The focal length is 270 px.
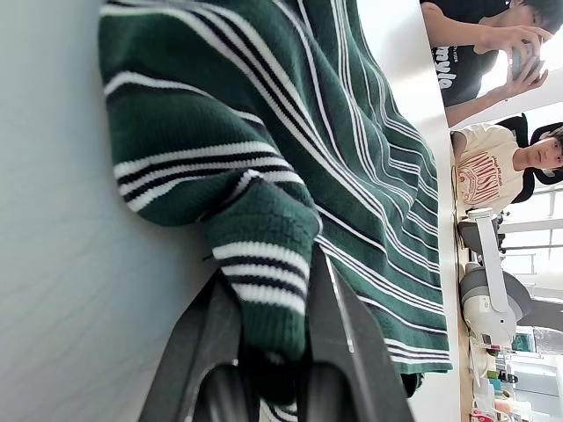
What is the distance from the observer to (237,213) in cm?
6.1

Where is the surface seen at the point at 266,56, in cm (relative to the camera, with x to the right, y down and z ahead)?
(-0.4, -5.2, 8.2)

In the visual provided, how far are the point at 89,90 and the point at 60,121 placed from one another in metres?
0.011

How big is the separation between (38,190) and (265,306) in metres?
0.059

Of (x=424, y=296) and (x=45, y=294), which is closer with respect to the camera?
(x=45, y=294)

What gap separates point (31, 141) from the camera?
6.2 cm

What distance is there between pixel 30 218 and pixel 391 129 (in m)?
0.234

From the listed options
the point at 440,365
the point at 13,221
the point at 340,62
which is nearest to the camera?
the point at 13,221

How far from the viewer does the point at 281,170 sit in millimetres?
73

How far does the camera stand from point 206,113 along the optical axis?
6.3 centimetres

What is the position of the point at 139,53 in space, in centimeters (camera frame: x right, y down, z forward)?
(-3.4, -4.1, 6.4)

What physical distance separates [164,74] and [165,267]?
0.167 feet

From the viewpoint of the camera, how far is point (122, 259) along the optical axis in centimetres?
7.1

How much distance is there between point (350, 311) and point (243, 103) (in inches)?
2.60

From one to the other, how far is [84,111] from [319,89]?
0.086 m

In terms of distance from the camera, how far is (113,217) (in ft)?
0.226

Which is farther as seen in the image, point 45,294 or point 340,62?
point 340,62

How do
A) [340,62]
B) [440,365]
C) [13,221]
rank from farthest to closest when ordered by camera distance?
[440,365] → [340,62] → [13,221]

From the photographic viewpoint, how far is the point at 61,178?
64mm

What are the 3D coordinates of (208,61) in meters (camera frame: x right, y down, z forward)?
(-0.019, -0.044, 0.071)

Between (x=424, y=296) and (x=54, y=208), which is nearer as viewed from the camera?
(x=54, y=208)

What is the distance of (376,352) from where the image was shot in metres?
0.056

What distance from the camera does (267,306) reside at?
2.29 inches
